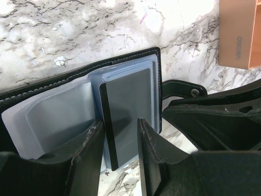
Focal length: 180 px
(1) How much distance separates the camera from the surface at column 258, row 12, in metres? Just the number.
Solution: 0.254
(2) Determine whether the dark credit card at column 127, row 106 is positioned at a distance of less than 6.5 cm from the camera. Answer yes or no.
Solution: No.
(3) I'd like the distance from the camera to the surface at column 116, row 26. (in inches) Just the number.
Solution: 5.6
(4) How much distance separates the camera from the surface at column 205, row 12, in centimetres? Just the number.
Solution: 21.4
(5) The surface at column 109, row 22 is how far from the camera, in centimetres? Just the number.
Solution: 13.8
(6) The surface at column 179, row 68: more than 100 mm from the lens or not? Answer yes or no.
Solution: Yes.
